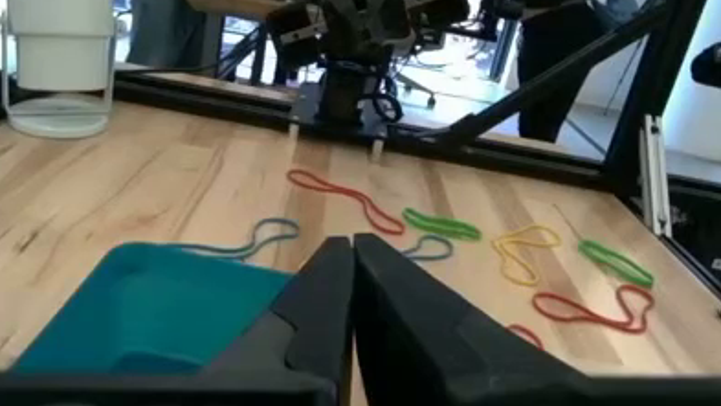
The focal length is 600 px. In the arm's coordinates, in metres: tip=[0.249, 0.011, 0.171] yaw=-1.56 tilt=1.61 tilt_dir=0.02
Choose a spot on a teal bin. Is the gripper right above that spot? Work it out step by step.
Teal bin: at (166, 302)
Going straight down, the gripper lands: below the image
Offset right in the image: about -0.065 m
Offset up in the image: about 0.201 m
Image right, in the arm's axes = (cos(yaw), sin(yaw)) = (cos(-1.56), sin(-1.56)) = (0.011, -1.000)
Image up, in the arm's axes = (-sin(yaw), cos(yaw)) = (1.000, 0.011)
Move = offset right * image right + offset up * image up = -0.065 * (0.011, -1.000) + 0.201 * (1.000, 0.011) = (0.200, 0.067) m
Goal = tip + move = (0.249, 0.011) + (0.200, 0.067) = (0.449, 0.078) m
Length of the move = sqrt(0.200^2 + 0.067^2) = 0.211 m
Lined up (within 0.02 m)? 0.211 >= 0.02, so no
